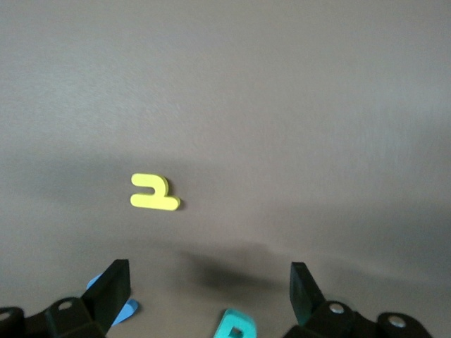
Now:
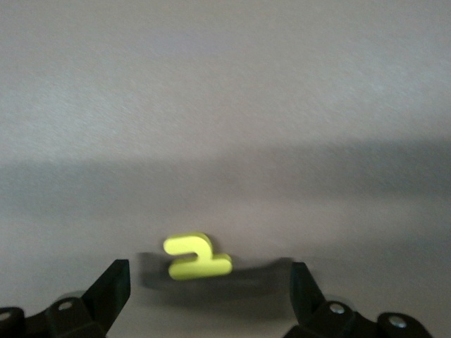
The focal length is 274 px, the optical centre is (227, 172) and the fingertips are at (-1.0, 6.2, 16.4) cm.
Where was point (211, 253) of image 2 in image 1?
[166, 192]
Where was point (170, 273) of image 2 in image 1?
[131, 199]
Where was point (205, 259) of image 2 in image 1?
[159, 195]
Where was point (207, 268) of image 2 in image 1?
[159, 202]
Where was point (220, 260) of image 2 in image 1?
[171, 198]
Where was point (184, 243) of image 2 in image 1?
[146, 179]
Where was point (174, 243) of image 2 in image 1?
[139, 177]
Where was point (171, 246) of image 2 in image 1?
[137, 178]
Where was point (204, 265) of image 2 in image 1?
[158, 199]
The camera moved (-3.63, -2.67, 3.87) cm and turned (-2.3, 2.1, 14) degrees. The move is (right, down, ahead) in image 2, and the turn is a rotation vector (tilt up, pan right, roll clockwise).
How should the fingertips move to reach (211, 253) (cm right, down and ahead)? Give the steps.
In image 1: (166, 192)
Lens distortion: small
With the camera's turn undone = (166, 192) rotated by (2.3, -2.1, -14) degrees = (161, 197)
Parallax in y = 197 - 253 = -56 px
Pixels from centre = 197 - 172 = 25 px
Depth = (focal length · move down - pixels from centre · move ahead) / parallax = (274 · (-2.67) - 25 · 3.87) / (-56) = (-731.58 - 96.75) / (-56) = -828.33 / (-56) = 14.8 cm
Right of the camera = (x - centre x) · depth / focal length = (211 - 227) · 14.8 / 274 = -0.9 cm
Down from the camera = (y - centre y) · depth / focal length = (253 - 172) · 14.8 / 274 = 4.4 cm
Offset = (right, down, depth) - fingertips = (-0.9, 4.4, 14.8) - (-1.0, 6.2, 16.4) = (0.1, -1.8, -1.6) cm
Between the fingers? no
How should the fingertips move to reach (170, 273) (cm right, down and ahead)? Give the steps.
In image 1: (131, 199)
Lens distortion: small
With the camera's turn undone = (131, 199) rotated by (2.3, -2.1, -14) degrees = (128, 212)
Parallax in y = 212 - 273 = -61 px
Pixels from centre = 212 - 172 = 40 px
Depth = (focal length · move down - pixels from centre · move ahead) / parallax = (274 · (-2.67) - 40 · 3.87) / (-61) = (-731.58 - 154.8) / (-61) = -886.38 / (-61) = 14.5 cm
Right of the camera = (x - centre x) · depth / focal length = (170 - 227) · 14.5 / 274 = -3.0 cm
Down from the camera = (y - centre y) · depth / focal length = (273 - 172) · 14.5 / 274 = 5.3 cm
Offset = (right, down, depth) - fingertips = (-3.0, 5.3, 14.5) - (-1.0, 6.2, 16.4) = (-2.0, -0.9, -1.9) cm
Between the fingers? maybe
